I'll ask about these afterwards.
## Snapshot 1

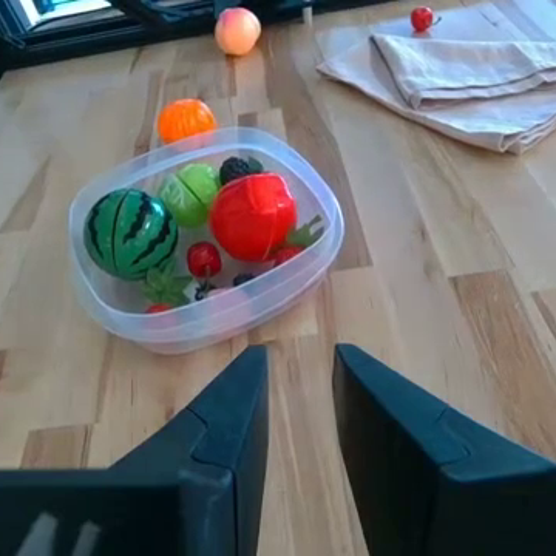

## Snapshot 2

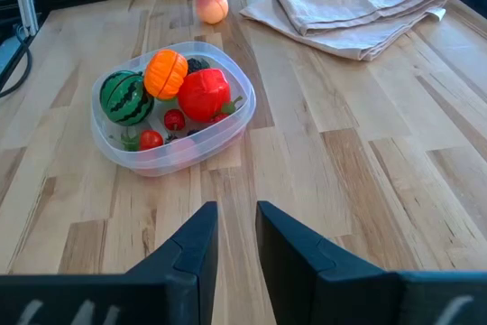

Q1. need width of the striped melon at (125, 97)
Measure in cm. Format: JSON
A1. {"value_cm": 4.9}

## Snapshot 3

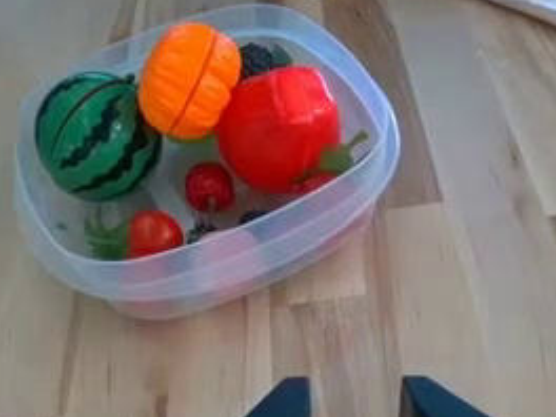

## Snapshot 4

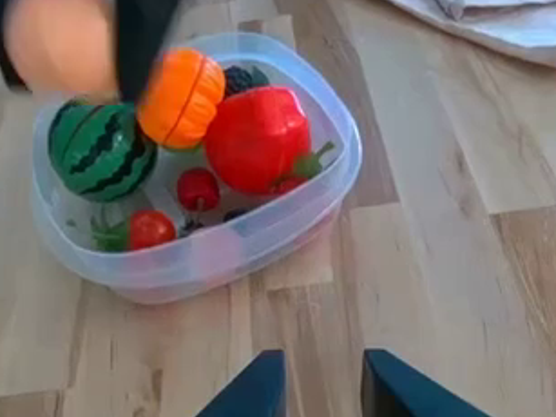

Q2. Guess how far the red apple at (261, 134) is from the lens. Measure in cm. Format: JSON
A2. {"value_cm": 29.3}

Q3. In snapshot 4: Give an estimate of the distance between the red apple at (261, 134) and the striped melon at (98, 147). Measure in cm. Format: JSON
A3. {"value_cm": 8.4}

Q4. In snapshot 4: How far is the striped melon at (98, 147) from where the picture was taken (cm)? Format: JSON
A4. {"value_cm": 30.1}

